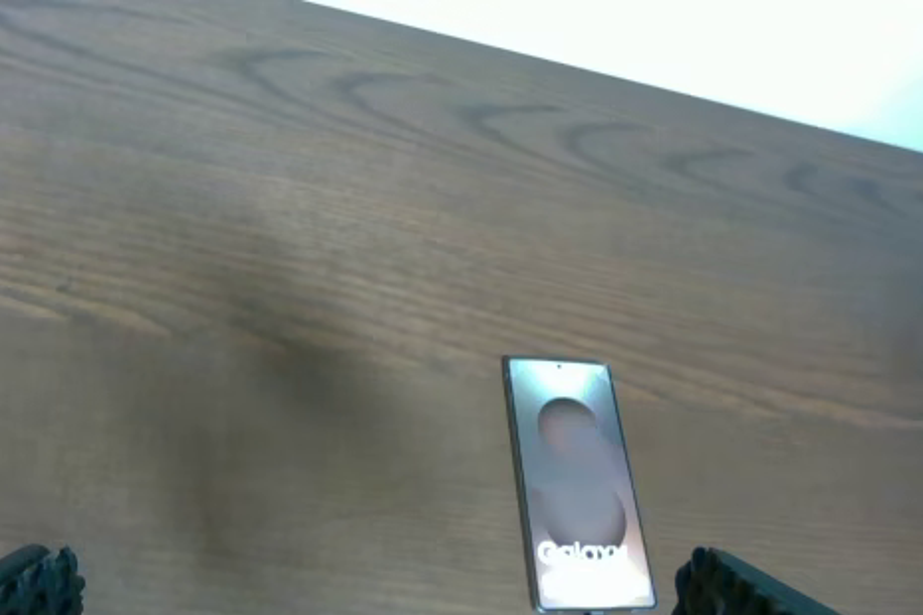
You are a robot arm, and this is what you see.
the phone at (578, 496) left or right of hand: Right
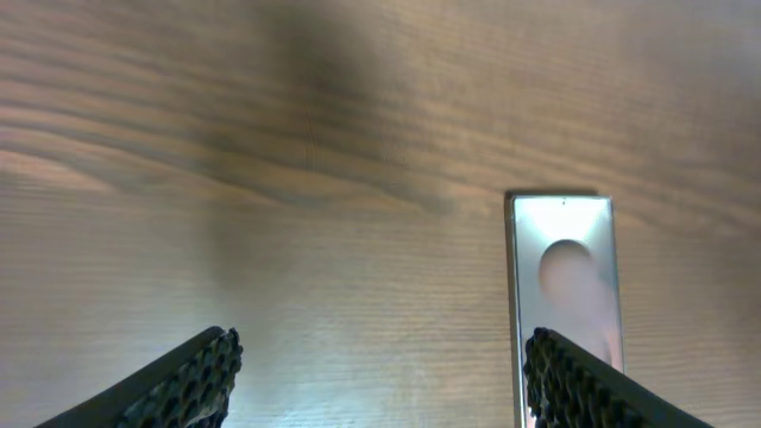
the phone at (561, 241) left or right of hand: Right
